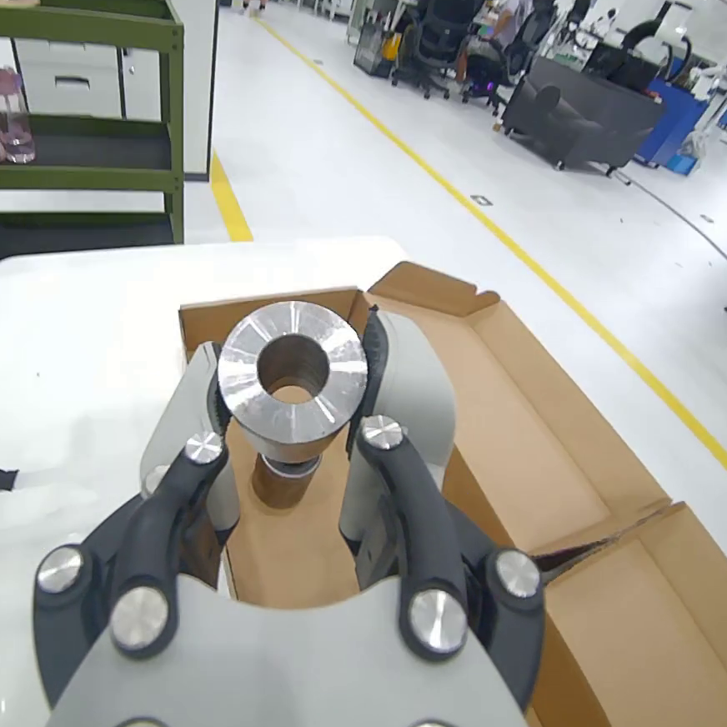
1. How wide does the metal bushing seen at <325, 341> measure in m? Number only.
0.041
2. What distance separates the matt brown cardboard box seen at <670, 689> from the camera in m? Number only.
0.261
